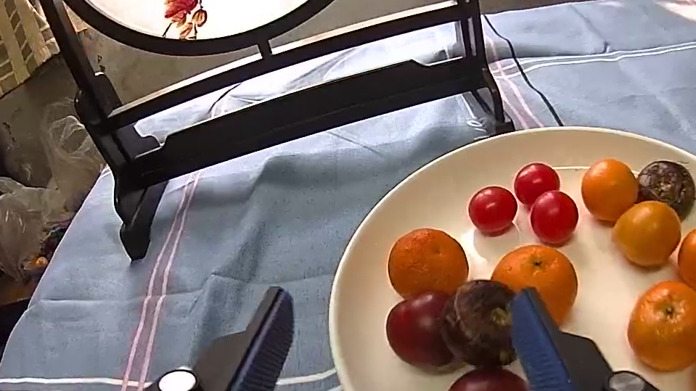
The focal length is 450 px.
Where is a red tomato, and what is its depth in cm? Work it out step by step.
Pixel: (490, 207)
Endpoints: (473, 223), (513, 196)
Size in pixels = √((513 - 473)² + (223 - 196)²) = 48 px
Actual size ≈ 3.0 cm
Depth = focal length × actual size / size in pixels = 450 × 3.0 / 48 = 28.1 cm
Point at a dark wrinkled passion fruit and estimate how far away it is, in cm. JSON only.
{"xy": [663, 181], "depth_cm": 24.6}
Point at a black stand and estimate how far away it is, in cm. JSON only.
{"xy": [139, 162], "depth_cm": 38.0}
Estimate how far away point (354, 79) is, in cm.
37.5
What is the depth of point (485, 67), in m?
0.356
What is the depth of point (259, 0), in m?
0.320
